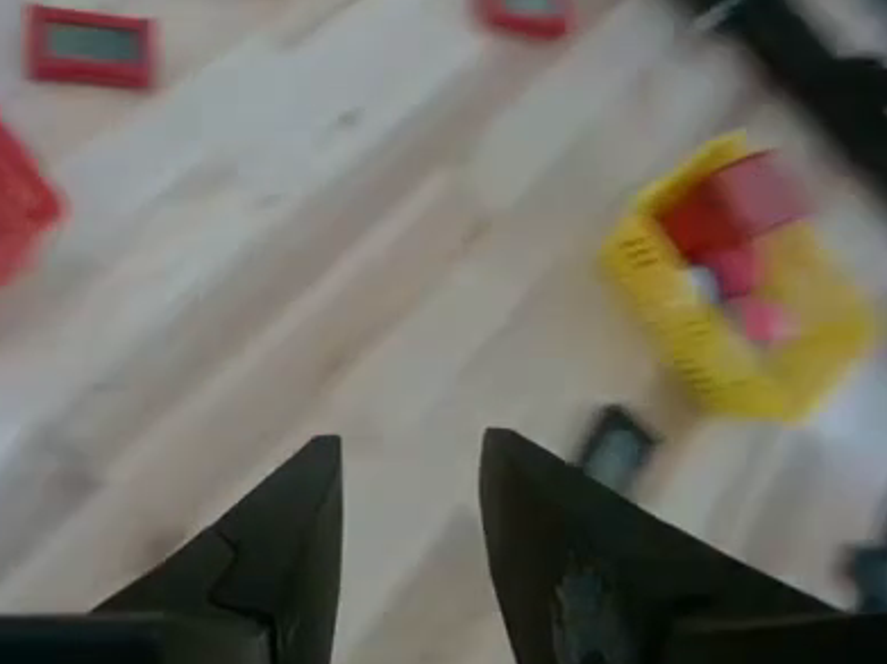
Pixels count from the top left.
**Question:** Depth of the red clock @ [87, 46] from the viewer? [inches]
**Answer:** 14.7 in

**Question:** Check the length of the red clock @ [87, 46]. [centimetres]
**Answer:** 6.1 cm

